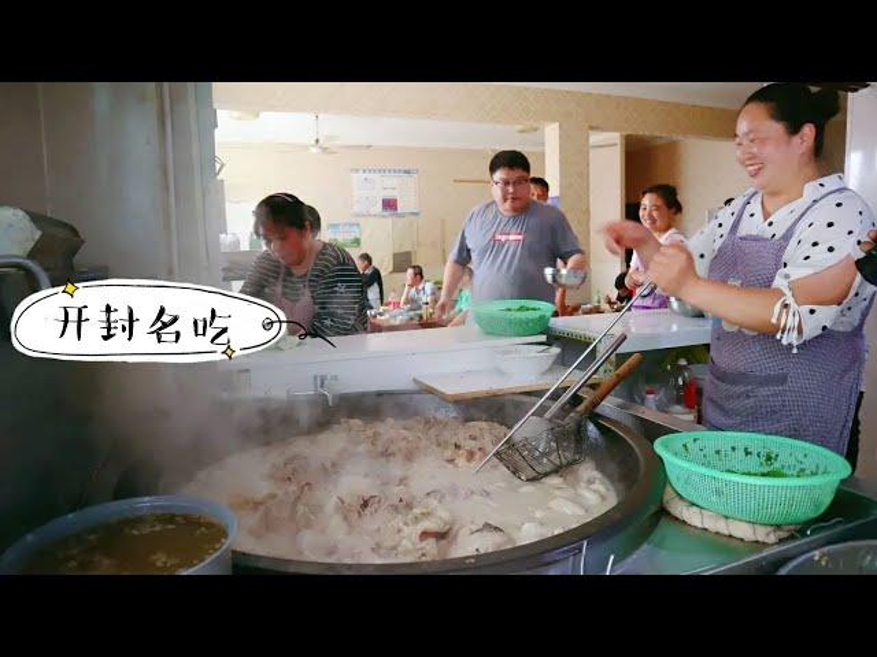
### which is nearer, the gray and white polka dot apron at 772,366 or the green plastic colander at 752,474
the green plastic colander

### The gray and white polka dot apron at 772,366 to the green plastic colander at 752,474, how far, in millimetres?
389 millimetres

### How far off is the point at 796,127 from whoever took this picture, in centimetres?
170.5 centimetres

